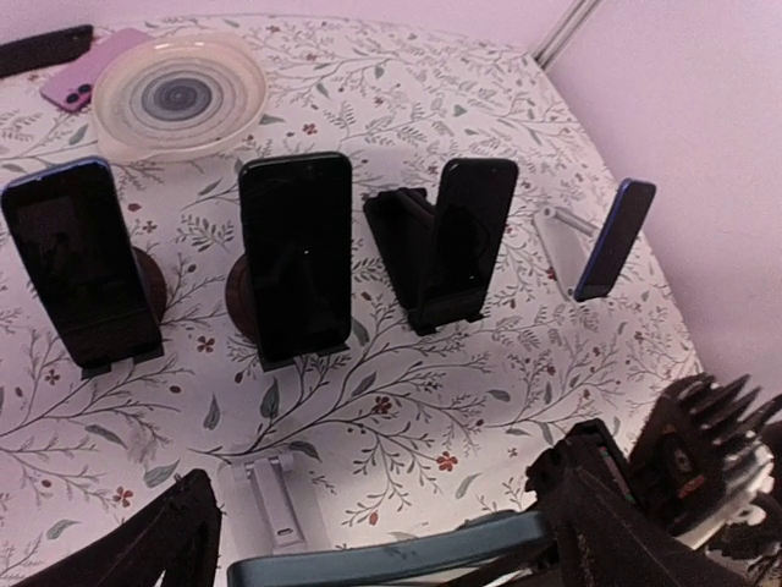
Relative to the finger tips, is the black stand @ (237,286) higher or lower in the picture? In the picture, the black stand @ (237,286) appears higher than the finger tips.
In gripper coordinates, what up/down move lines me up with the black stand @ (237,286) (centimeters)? Move the gripper 4.8 cm down.
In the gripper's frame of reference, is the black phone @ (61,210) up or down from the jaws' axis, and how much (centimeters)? Go 4.8 cm up.
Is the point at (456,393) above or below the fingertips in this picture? In the picture, the point at (456,393) is above the fingertips.
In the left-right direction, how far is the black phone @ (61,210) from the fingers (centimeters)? About 18.0 cm to the left.
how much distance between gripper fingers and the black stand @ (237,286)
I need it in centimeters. 25.6 cm in a straight line.
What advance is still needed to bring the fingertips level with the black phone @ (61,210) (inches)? 4.6 in.
